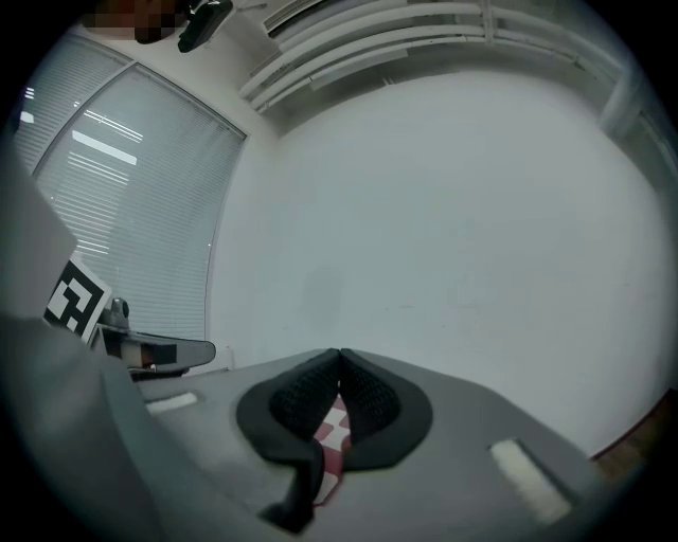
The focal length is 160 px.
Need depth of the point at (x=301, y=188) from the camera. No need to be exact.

It's about 88 cm away.

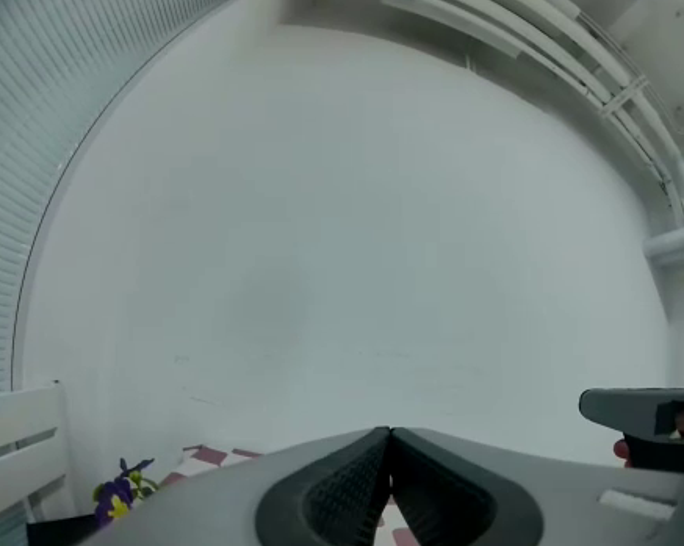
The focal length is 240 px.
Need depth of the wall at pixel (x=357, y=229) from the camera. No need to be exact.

It's about 68 cm away.

